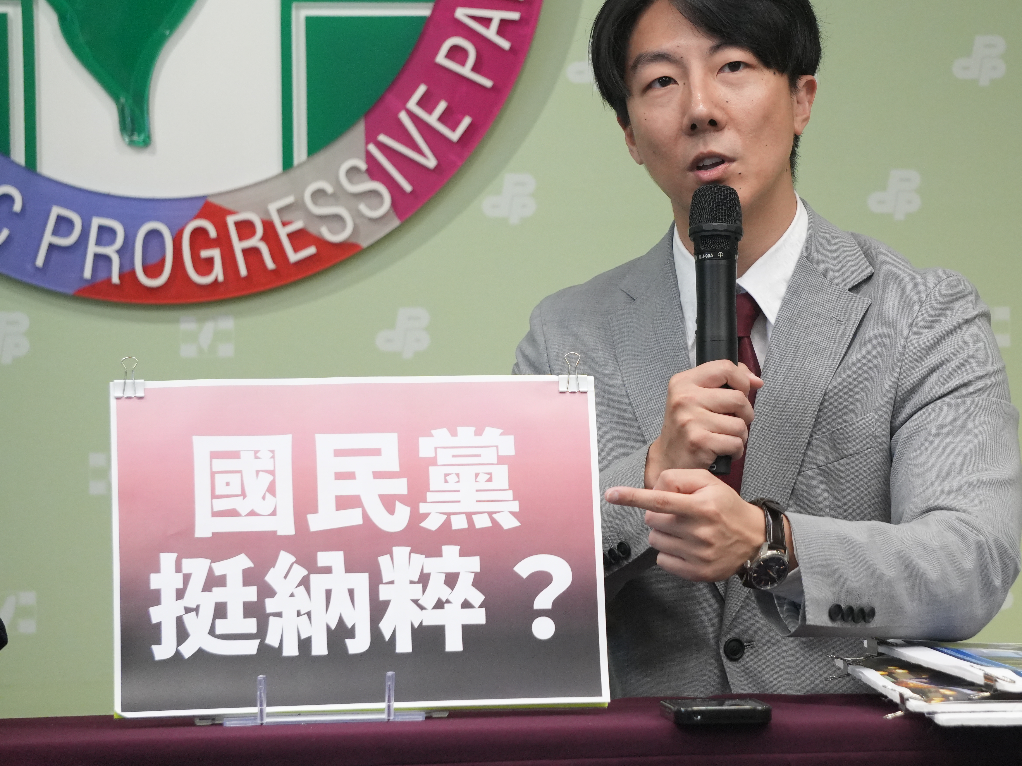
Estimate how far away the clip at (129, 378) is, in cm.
494.5
